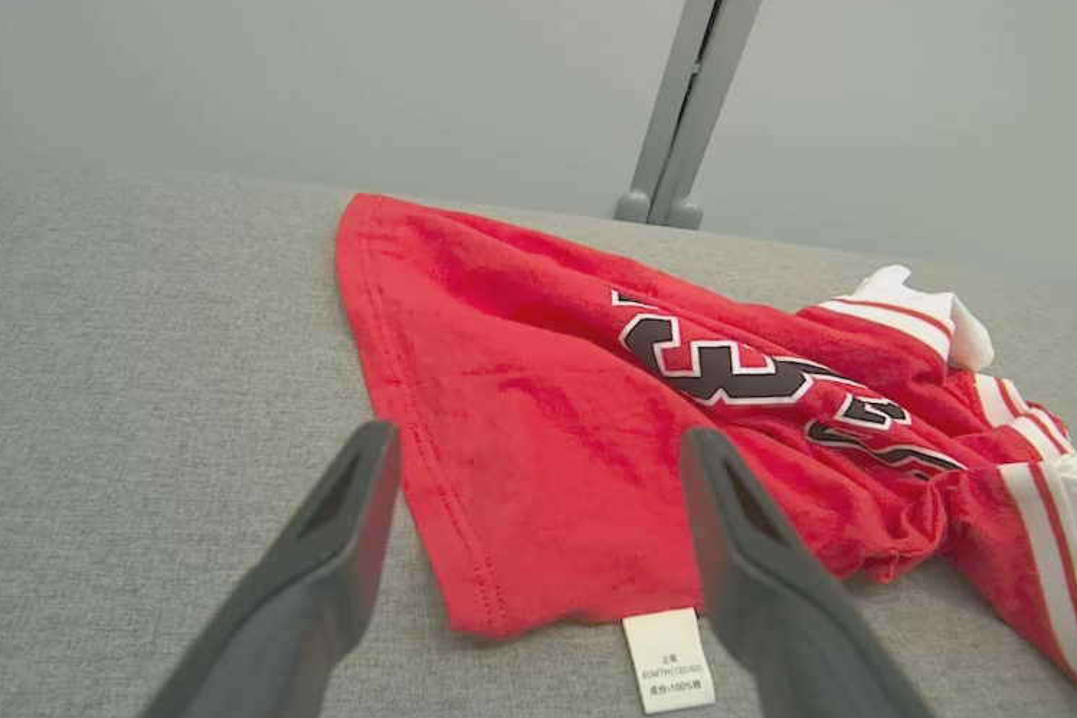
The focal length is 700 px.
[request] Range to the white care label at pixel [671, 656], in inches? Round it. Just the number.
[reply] 9
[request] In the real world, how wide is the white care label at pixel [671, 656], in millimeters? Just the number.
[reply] 24
